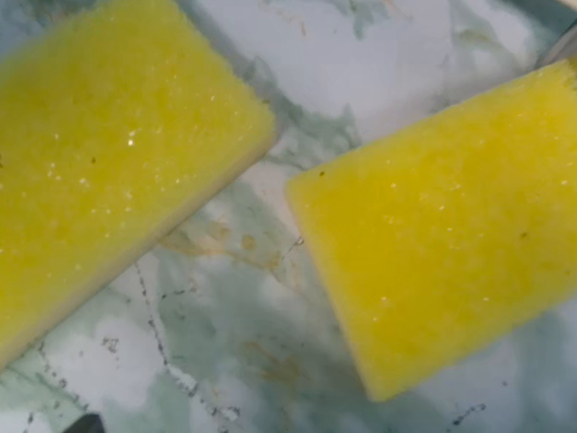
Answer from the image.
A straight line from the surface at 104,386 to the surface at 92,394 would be 4 mm long.
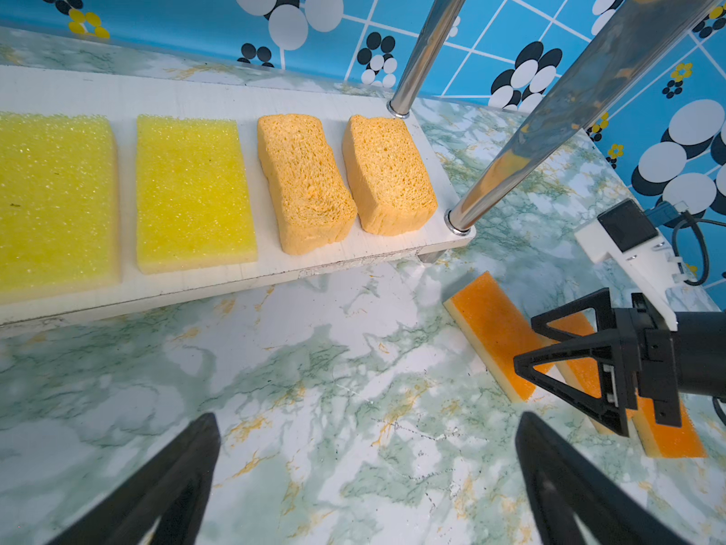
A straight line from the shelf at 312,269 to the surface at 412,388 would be 144 mm long.
